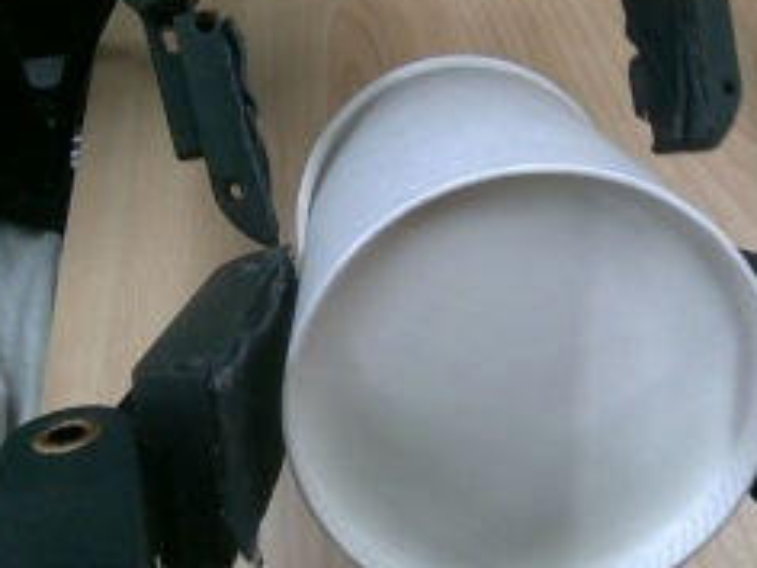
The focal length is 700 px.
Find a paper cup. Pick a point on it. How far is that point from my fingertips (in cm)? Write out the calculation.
Where the fingertips would meet: at (496, 300), depth ≈ 11.2 cm
Paper cup: at (534, 351), depth ≈ 7.4 cm
Forward = object depth - fingertip depth = 7.4 - 11.2 = -3.8 cm
Right of the fingertips ≈ 0.1 cm
Down from the fingertips ≈ 0.3 cm
Distance = √(forward² + right² + down²) = √((-3.8)² + 0.1² + 0.3²) = 3.8 cm
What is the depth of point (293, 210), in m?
0.258
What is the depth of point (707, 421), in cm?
7.7
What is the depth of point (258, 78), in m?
0.305
